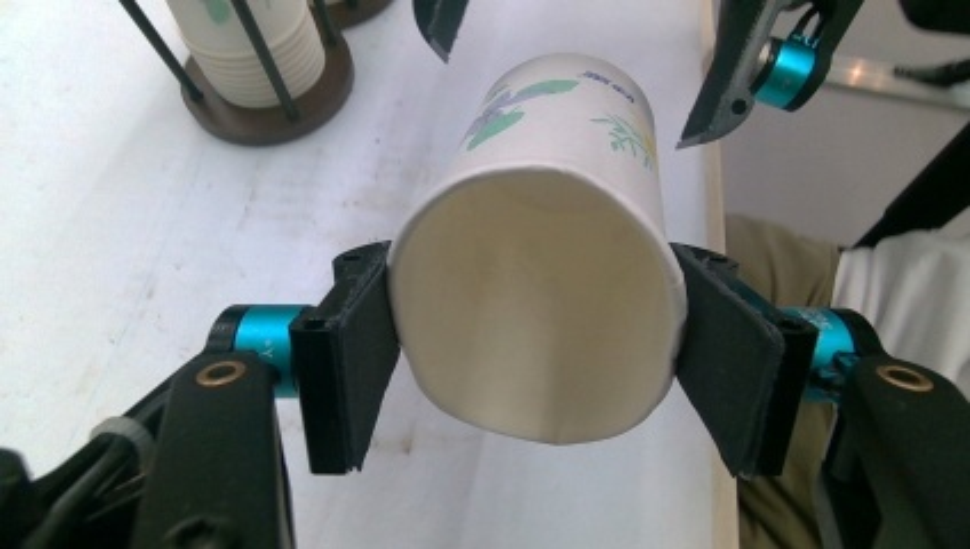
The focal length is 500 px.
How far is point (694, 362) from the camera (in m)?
0.09
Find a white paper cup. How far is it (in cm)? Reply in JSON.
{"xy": [568, 337], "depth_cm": 9.5}
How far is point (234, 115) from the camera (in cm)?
30.0
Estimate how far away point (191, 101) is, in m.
0.31
